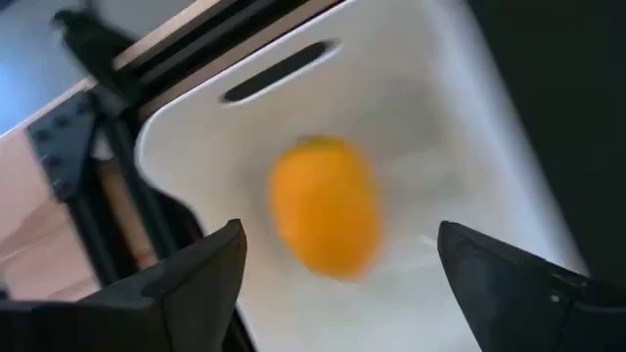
**Question:** what is distance of the orange fruit to the camera
(Unit: inches) Return JSON.
**Answer:** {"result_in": 6}

